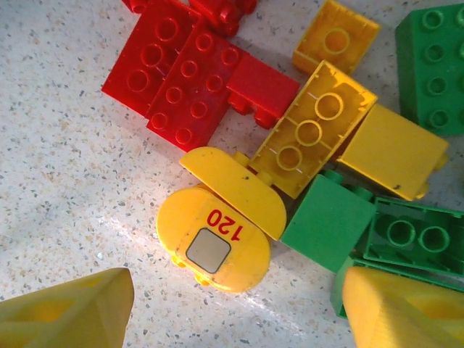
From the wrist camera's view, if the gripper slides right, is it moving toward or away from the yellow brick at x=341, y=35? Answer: toward
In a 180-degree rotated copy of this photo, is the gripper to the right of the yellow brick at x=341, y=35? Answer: yes
